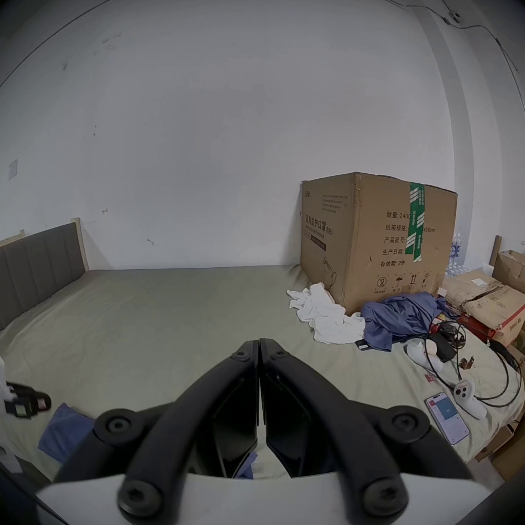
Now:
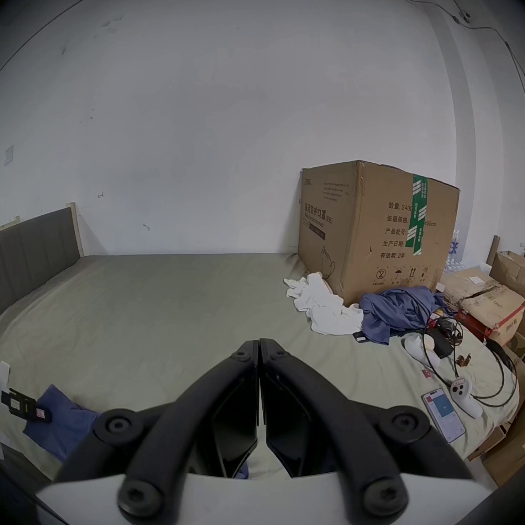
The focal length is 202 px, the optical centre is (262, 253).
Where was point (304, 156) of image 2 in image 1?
[303, 168]
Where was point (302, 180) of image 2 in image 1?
[302, 192]
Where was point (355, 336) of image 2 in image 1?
[357, 345]
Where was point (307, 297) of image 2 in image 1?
[310, 308]
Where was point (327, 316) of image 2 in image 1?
[329, 326]
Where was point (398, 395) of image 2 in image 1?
[399, 398]
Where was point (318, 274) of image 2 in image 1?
[320, 285]
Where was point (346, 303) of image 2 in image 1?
[348, 312]
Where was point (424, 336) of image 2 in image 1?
[426, 341]
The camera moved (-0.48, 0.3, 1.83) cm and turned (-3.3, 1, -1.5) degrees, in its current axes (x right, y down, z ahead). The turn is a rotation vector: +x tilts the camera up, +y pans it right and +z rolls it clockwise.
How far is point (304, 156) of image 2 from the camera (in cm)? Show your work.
In image 1: (303, 168)
Lens distortion: too large to triangulate
Depth ≈ 104.5 cm
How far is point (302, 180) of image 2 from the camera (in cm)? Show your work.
In image 1: (302, 192)
Lens distortion: small
Corrected for the turn = (302, 192) rotated by (3.3, -1, 1.5) degrees = (301, 180)
Shift in x = 301 − 302 = -1 px, too small to triangulate
Depth ≈ 108.5 cm
